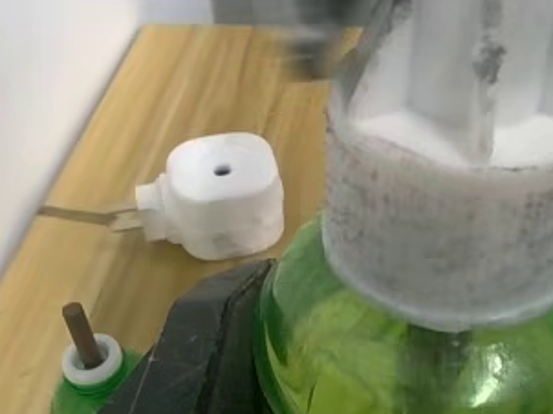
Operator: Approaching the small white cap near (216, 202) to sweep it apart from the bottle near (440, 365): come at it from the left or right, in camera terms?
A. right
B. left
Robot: A. right
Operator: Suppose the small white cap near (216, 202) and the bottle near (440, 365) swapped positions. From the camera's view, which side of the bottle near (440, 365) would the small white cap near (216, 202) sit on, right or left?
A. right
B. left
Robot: A. right
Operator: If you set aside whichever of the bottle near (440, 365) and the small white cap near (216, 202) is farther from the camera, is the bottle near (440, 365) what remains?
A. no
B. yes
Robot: B. yes
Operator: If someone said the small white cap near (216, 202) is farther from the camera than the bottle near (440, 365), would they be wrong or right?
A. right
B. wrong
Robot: A. right
